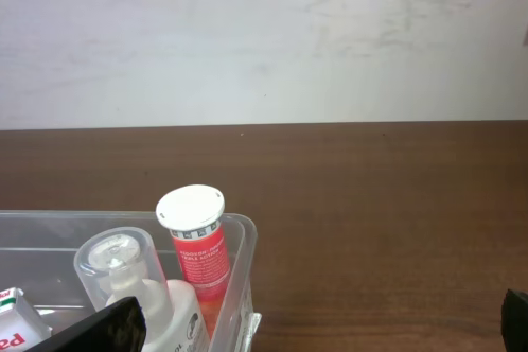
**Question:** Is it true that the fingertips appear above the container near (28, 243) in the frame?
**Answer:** no

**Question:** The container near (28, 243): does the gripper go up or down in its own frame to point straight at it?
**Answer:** down

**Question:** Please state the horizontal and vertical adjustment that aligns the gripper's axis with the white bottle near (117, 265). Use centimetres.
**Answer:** 9.7 to the left; 3.5 down

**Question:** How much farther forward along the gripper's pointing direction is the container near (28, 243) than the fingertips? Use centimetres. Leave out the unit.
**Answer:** 14.1

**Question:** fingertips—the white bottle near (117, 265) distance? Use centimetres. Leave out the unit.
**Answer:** 12.4

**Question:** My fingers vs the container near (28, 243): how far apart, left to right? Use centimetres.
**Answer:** 21.0 to the left

